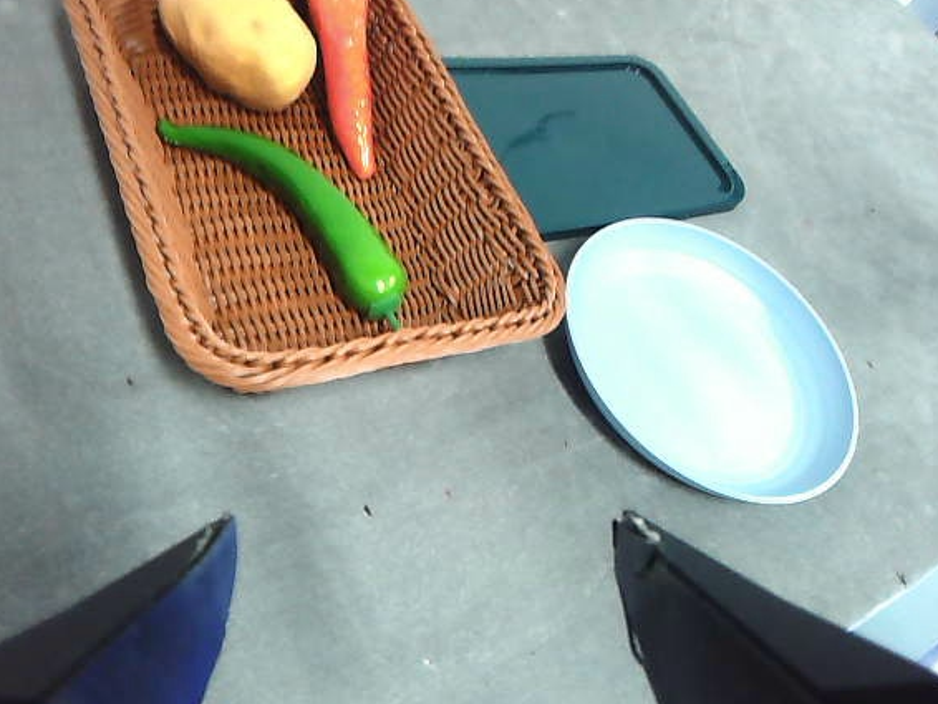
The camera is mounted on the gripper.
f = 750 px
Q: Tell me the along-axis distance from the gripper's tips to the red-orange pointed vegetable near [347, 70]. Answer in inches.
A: Approximately 14.0 inches
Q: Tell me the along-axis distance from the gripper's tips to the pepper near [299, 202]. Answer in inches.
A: Approximately 11.4 inches
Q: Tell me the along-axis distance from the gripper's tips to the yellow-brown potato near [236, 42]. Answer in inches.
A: Approximately 12.8 inches
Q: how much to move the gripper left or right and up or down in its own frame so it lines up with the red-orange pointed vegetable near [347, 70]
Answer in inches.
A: 1.8 inches to the left; 3.5 inches up
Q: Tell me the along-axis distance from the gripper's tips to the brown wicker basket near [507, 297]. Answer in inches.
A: Approximately 10.8 inches
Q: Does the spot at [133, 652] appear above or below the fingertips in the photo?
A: Below
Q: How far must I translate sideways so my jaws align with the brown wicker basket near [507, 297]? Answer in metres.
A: 0.040 metres to the right
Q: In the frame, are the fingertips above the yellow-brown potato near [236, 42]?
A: No
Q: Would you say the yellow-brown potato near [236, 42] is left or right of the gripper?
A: Left
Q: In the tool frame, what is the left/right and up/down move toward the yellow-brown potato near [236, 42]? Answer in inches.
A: 4.0 inches to the left; 4.0 inches up
